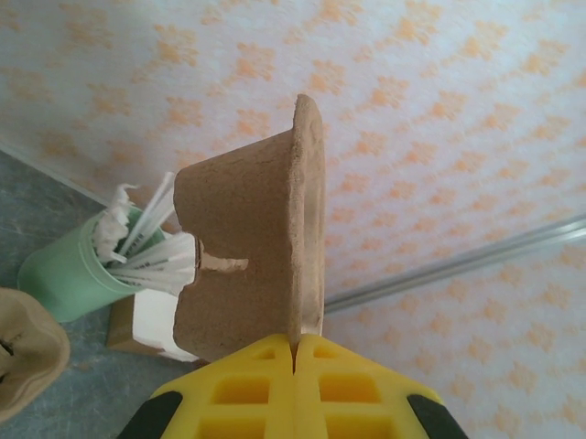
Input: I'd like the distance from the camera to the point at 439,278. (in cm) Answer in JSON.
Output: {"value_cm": 90.2}
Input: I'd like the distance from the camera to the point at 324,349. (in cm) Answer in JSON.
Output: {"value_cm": 8.1}
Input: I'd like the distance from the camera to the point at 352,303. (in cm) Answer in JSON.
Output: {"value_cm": 100.0}
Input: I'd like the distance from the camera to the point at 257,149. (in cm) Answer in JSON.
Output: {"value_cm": 11.0}
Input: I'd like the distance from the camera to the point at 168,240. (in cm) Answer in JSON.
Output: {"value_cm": 45.6}
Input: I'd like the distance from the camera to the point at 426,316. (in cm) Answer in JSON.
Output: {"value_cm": 88.7}
